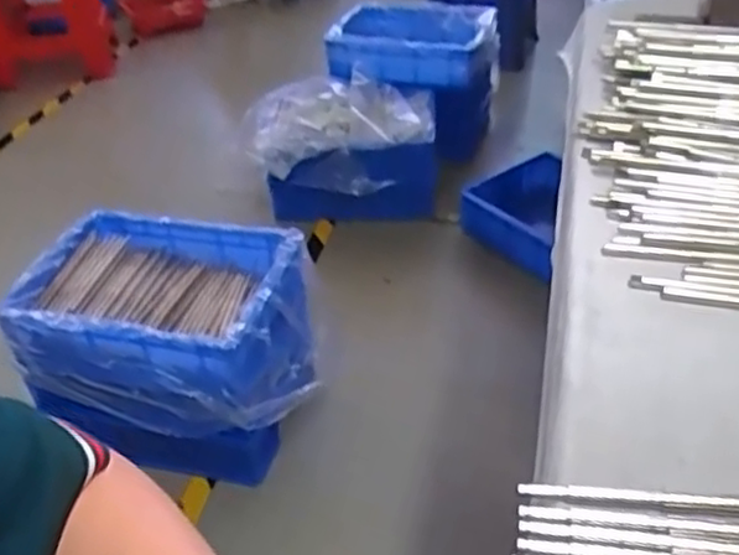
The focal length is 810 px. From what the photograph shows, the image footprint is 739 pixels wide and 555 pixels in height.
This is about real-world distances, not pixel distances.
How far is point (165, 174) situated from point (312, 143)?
0.675 meters

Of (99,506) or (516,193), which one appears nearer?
(99,506)

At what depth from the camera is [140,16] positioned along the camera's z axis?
8.681 feet

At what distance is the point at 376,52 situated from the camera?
75.88 inches

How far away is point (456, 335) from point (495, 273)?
218 mm

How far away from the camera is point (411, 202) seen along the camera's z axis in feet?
6.091

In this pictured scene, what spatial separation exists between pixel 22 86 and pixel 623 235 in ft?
6.899

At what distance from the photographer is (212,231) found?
1.351m

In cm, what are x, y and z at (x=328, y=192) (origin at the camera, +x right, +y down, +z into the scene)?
(-9.1, -19.1, 181.9)

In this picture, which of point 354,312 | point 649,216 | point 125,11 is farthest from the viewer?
point 125,11

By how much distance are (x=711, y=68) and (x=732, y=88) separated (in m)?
0.032

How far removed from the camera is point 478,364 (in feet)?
5.053

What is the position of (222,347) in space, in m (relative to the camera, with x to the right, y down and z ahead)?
(-0.208, 0.099, 1.153)

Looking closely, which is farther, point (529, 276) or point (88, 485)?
point (529, 276)

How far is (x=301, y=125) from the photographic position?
177.4cm

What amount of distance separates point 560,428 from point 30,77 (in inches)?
86.36

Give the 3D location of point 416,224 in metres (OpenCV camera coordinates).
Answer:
(0.109, -0.122, 1.864)

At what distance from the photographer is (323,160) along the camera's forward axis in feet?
5.766

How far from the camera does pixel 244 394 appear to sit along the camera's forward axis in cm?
118.4

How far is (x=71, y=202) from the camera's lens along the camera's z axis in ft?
7.201

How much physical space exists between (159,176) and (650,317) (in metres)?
1.917

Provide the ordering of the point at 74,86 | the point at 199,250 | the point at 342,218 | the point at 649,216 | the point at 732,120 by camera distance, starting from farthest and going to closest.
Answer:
the point at 74,86
the point at 342,218
the point at 199,250
the point at 732,120
the point at 649,216
